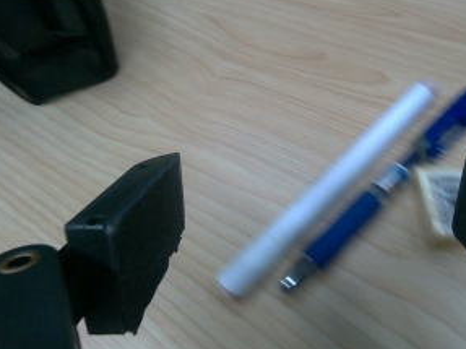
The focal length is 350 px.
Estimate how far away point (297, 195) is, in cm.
16.5
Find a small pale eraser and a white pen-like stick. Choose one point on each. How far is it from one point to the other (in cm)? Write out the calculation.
Small pale eraser: at (437, 179), depth ≈ 15.0 cm
White pen-like stick: at (242, 275), depth ≈ 14.0 cm
Gap in the image plane ≈ 9.0 cm
Depth gap = 15.0 - 14.0 = 1.0 cm
Straight-line distance = sqrt(gap in the image plane^2 + depth gap^2) = sqrt(9.0^2 + 1.0^2) = 9.1 cm
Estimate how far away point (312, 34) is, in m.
0.23
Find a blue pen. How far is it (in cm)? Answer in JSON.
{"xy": [461, 114], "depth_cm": 17.3}
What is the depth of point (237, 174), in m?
0.17
